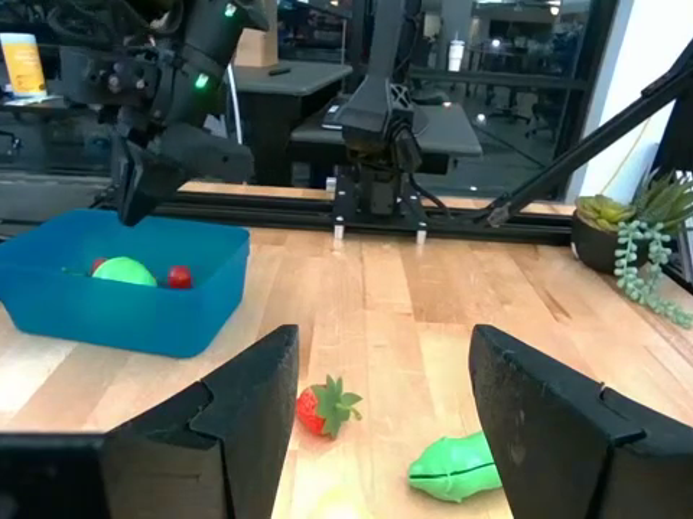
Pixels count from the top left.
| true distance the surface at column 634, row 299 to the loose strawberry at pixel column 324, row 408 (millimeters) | 387 |
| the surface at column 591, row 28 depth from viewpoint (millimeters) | 3177 |
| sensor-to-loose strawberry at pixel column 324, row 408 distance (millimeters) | 294 |
